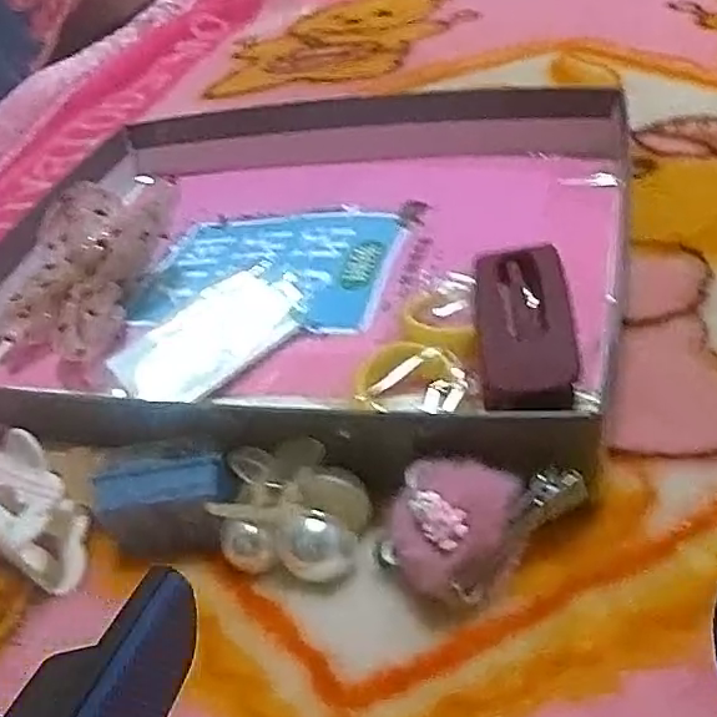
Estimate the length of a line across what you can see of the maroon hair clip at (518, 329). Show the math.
Actual size ≈ 3.4 cm
Edges: (475, 333), (575, 326)
Size in the image = √((575 − 475)² + (333 − 326)²) = 100 px
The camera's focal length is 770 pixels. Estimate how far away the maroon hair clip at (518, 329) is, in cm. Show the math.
Distance = focal length × actual size ÷ size in the image = 770 × 3.4 ÷ 100 = 26.2 cm
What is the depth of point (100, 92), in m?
0.592
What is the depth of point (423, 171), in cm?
39.3
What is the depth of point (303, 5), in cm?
66.9
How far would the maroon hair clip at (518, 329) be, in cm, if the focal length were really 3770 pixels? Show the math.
Distance = focal length × actual size ÷ size in the image = 3770 × 3.4 ÷ 100 = 128.2 cm
